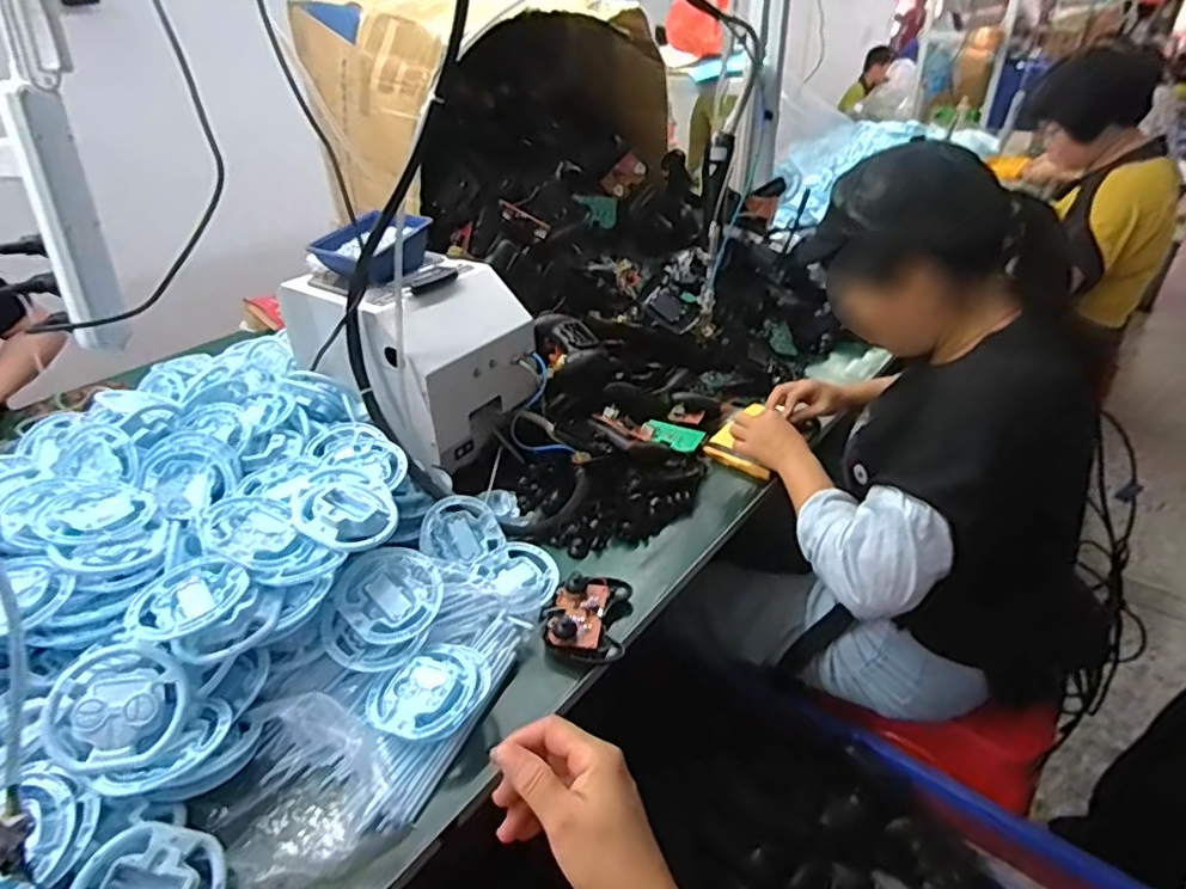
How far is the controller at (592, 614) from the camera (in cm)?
76.5
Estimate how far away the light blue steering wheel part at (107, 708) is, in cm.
57.1
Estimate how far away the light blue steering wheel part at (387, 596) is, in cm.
71.0
